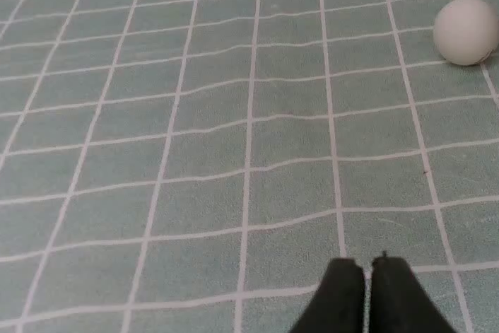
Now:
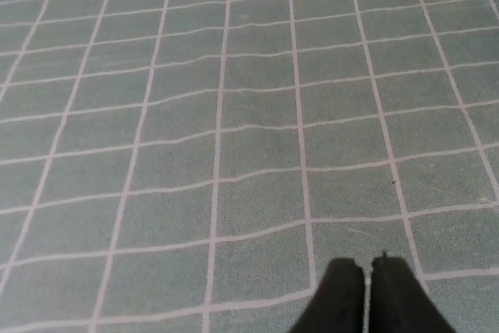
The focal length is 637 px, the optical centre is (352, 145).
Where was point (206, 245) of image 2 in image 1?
[238, 233]
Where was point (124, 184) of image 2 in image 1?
[158, 173]
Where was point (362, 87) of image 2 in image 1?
[393, 76]
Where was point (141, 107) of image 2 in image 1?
[173, 96]
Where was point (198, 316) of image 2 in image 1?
[231, 303]
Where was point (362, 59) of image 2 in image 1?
[393, 49]
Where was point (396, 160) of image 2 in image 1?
[427, 150]
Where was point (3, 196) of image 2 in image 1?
[41, 184]
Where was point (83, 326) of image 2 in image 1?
[118, 312]
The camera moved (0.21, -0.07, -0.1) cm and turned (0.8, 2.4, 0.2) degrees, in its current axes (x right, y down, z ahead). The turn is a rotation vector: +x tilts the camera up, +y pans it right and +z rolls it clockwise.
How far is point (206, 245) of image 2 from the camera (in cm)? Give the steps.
In image 1: (238, 233)
Lens distortion: small
With the camera's turn undone = (238, 233) rotated by (-0.8, -2.4, -0.2) degrees = (210, 243)
Parallax in x = 210 − 206 = 4 px, too small to triangulate
Depth by eye ≈ 29.7 cm
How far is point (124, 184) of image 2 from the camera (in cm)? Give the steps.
In image 1: (158, 173)
Lens distortion: small
With the camera's turn undone = (158, 173) rotated by (-0.8, -2.4, -0.2) degrees = (128, 183)
Parallax in x = 128 − 124 = 4 px, too small to triangulate
Depth by eye ≈ 32.9 cm
